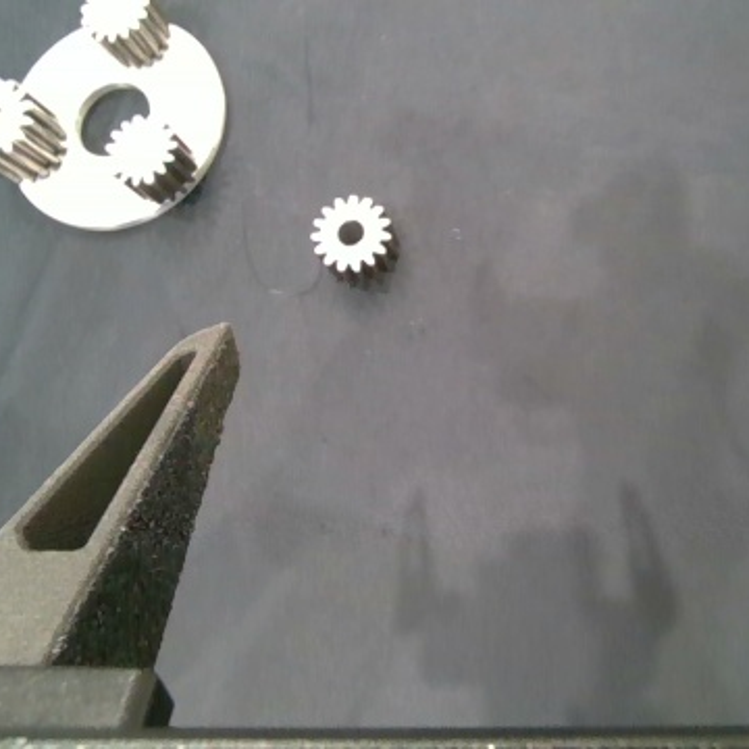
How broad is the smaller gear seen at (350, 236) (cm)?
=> around 4.2cm
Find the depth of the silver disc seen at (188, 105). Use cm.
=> around 39.7cm
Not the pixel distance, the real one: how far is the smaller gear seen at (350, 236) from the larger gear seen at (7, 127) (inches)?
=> around 8.0in
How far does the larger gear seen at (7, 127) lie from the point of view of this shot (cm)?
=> around 37.2cm
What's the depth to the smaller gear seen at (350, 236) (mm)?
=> around 356mm
